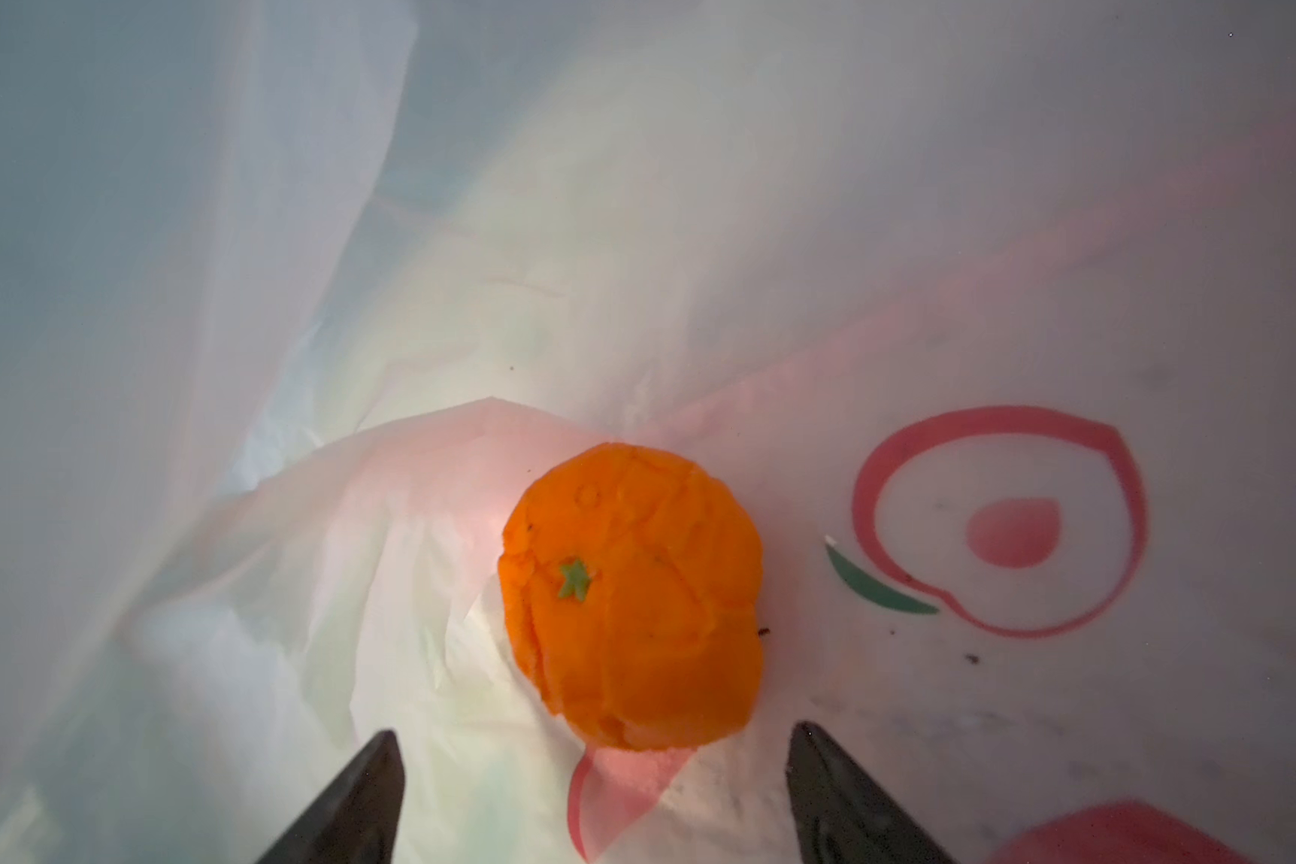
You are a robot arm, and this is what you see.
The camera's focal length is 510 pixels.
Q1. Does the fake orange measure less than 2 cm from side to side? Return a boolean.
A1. false

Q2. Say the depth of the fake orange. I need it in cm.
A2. 11.2

